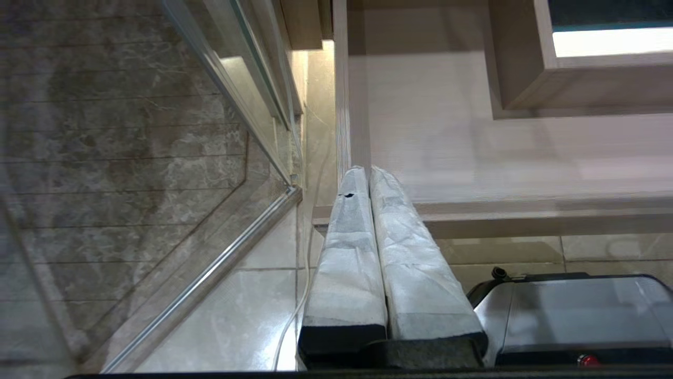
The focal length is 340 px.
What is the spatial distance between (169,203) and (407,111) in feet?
1.792

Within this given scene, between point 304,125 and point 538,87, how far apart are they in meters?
0.485

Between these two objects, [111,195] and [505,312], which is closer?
[505,312]

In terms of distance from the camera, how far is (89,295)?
2.348 ft

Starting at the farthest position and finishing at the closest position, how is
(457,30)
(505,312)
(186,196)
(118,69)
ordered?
(118,69), (186,196), (457,30), (505,312)

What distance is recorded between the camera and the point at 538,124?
20.48 inches

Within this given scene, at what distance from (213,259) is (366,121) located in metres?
0.428

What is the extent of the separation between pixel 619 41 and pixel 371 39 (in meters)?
0.423

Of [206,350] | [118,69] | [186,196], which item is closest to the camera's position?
[206,350]

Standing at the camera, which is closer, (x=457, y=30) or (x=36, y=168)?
(x=457, y=30)

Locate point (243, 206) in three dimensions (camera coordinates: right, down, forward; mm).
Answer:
(-199, 25, 742)

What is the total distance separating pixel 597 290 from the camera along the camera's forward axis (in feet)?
1.568

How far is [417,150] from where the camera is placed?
0.516 meters

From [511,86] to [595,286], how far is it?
0.309 metres

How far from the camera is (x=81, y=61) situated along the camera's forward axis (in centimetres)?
85.3

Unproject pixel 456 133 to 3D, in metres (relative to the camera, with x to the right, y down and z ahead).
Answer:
(0.185, -0.093, 0.521)

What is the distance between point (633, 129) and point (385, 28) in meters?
0.414

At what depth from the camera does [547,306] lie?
477 millimetres

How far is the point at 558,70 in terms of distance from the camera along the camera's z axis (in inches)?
16.57

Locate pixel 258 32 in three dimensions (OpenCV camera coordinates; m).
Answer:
(-0.109, -0.230, 0.485)

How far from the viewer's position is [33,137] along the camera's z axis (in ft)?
2.637

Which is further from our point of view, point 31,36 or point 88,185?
point 31,36

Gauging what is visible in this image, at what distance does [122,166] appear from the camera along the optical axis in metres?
0.776
